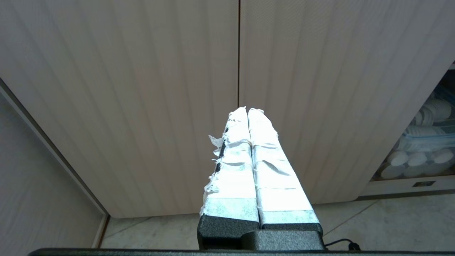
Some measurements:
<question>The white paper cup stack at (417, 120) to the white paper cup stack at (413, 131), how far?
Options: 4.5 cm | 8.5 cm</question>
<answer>8.5 cm</answer>
